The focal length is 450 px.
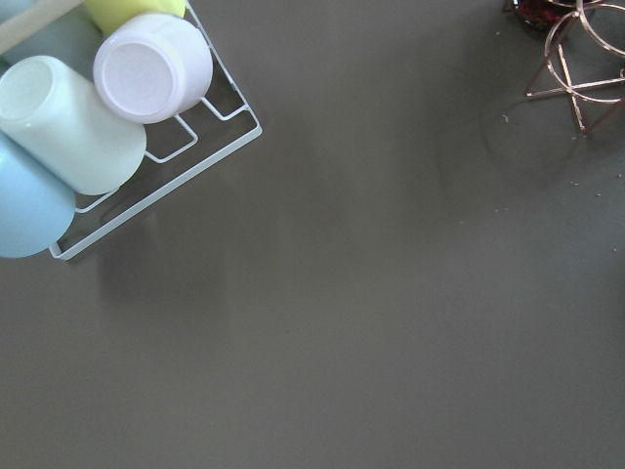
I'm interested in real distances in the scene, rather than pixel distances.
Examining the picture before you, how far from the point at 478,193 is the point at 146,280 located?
1.020 feet

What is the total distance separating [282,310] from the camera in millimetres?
402

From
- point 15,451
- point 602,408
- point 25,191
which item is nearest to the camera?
point 25,191

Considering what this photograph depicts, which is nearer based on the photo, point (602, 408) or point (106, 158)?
point (106, 158)

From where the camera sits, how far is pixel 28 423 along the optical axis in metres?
0.407

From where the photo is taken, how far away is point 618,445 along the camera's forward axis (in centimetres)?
35.2

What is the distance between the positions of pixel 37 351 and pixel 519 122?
0.489 metres

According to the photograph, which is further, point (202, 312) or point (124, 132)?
point (202, 312)

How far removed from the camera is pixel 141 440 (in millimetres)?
393

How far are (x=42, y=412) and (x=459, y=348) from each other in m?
0.373

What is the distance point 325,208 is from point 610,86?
11.03 inches

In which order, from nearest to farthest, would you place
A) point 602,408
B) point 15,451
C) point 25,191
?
point 25,191 → point 602,408 → point 15,451

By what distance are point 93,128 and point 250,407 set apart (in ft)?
0.829

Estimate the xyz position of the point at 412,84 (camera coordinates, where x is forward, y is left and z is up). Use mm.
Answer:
(430, -94, 144)

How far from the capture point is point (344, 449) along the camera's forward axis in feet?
1.226

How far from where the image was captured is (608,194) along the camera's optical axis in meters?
0.390

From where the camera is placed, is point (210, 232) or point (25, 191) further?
point (210, 232)

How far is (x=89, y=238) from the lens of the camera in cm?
43.0

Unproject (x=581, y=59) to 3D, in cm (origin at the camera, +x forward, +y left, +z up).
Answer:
(41.6, -24.7, 16.4)

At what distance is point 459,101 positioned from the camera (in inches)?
16.59

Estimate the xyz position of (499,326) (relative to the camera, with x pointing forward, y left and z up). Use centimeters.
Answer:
(37.9, -15.6, -7.5)

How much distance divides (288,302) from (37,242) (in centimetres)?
20.2

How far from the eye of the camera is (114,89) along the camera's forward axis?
28.9 centimetres
